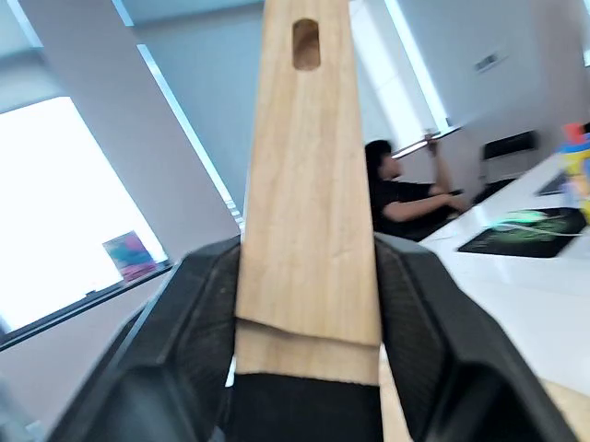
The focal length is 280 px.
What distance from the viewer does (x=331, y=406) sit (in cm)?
6.8

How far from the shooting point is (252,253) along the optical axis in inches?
3.13

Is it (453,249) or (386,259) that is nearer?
(386,259)

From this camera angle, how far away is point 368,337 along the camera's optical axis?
0.074 metres

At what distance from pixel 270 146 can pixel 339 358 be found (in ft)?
0.215

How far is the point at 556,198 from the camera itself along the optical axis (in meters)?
0.798

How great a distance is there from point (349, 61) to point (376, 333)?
8.7cm

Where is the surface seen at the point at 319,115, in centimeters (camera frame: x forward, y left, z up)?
(8.9, -0.6, 3.8)

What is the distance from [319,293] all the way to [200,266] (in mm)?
32

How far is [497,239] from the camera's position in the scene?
732 mm

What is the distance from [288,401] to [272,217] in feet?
0.156

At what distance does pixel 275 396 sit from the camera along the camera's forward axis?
6.9 centimetres

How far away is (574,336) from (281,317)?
49.5cm

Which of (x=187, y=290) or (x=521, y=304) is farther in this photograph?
(x=521, y=304)

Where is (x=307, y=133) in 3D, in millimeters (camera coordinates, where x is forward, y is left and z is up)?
(88, -3, 32)

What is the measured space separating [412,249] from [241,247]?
4.8 centimetres

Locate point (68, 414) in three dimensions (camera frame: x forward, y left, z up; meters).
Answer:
(0.041, 0.035, -0.027)

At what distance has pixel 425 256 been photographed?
0.072 meters

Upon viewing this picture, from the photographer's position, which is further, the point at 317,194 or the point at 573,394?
the point at 573,394

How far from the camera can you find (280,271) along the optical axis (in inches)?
3.05

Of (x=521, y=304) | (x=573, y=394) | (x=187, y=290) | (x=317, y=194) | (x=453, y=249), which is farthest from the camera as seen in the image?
(x=453, y=249)

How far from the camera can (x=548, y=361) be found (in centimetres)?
35.8

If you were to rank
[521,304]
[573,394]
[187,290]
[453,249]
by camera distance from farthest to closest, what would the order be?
[453,249] → [521,304] → [573,394] → [187,290]
